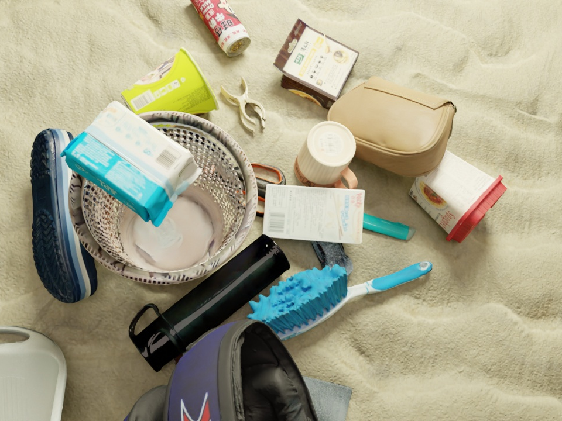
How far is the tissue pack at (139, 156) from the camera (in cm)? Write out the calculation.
Edges: (74, 137), (172, 206)
Physical size parallel to the image plane ≈ 14.0 cm
Apparent size = √((172 - 74)² + (206 - 137)²) = 120 px
Focal length ≈ 540 px
Distance = focal length · physical size / apparent size = 540 · 14.0 / 120 = 63.0 cm
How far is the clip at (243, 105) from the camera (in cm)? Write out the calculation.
Edges: (221, 85), (254, 135)
Physical size parallel to the image plane ≈ 10.2 cm
Apparent size = √((254 - 221)² + (135 - 85)²) = 60 px
Distance = focal length · physical size / apparent size = 540 · 10.2 / 60 = 91.8 cm
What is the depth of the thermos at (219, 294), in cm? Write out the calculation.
Edges: (138, 350), (274, 241)
Physical size parallel to the image plane ≈ 25.6 cm
Apparent size = √((274 - 138)² + (350 - 241)²) = 174 px
Distance = focal length · physical size / apparent size = 540 · 25.6 / 174 = 79.4 cm
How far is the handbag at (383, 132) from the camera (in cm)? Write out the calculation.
Edges: (328, 109), (446, 147)
Physical size parallel to the image plane ≈ 20.6 cm
Apparent size = √((446 - 328)² + (147 - 109)²) = 124 px
Distance = focal length · physical size / apparent size = 540 · 20.6 / 124 = 89.7 cm
